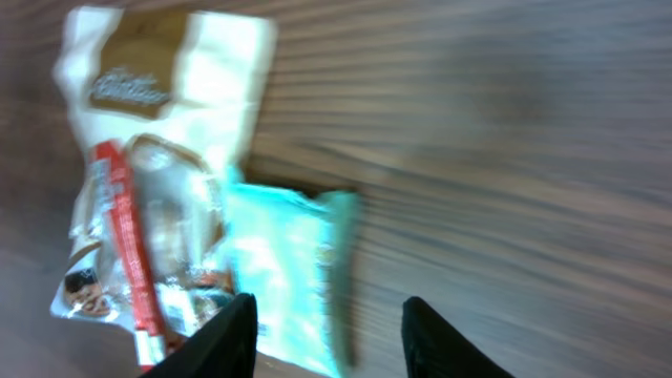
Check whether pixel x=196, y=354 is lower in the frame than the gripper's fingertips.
Yes.

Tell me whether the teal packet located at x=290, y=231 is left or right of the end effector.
Left for the teal packet located at x=290, y=231.

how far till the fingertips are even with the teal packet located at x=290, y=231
6.4 centimetres ahead.

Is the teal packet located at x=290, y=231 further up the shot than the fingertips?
Yes.

